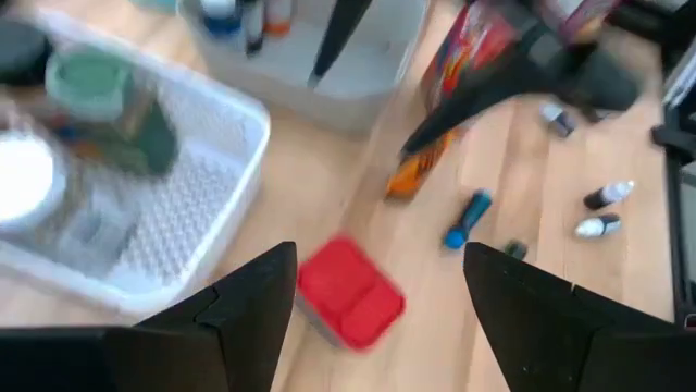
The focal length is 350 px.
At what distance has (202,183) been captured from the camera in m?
0.305

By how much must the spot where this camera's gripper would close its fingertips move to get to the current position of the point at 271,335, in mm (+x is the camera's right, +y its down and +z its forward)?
(-29, 13, -26)

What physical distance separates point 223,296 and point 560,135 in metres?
0.444

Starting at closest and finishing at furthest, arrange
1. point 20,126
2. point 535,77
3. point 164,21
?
point 535,77
point 20,126
point 164,21

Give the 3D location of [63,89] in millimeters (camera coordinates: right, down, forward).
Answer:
(-165, -63, 200)

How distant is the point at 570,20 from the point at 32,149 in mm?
282

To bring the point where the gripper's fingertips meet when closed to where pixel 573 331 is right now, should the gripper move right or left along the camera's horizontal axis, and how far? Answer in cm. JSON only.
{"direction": "right", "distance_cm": 2.9}

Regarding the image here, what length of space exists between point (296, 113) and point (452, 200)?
0.177m

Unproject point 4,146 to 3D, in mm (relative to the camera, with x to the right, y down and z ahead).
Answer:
(-180, -27, 181)

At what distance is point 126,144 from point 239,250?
11.4 centimetres

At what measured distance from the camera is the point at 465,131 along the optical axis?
1.261 feet

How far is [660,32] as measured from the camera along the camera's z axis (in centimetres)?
50.7

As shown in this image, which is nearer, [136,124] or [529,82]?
[529,82]

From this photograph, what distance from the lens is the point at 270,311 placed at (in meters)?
0.083

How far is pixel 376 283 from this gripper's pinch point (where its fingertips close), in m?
0.116

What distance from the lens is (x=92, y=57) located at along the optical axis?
8.32 inches

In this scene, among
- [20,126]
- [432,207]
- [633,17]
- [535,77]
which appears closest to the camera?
[535,77]

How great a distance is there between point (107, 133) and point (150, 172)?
0.184 feet

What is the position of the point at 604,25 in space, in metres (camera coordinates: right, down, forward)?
(0.372, -0.255, 0.511)

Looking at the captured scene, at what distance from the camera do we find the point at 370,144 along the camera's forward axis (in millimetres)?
357

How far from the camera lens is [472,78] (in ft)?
0.624

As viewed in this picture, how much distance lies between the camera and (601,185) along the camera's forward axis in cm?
39.2

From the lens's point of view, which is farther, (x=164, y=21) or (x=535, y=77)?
(x=164, y=21)

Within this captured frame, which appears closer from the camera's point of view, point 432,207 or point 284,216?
point 284,216

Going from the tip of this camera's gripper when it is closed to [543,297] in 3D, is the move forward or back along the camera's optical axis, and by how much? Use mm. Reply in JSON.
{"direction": "back", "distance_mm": 40}

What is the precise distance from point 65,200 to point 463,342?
29.8 cm

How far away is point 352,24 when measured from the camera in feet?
0.541
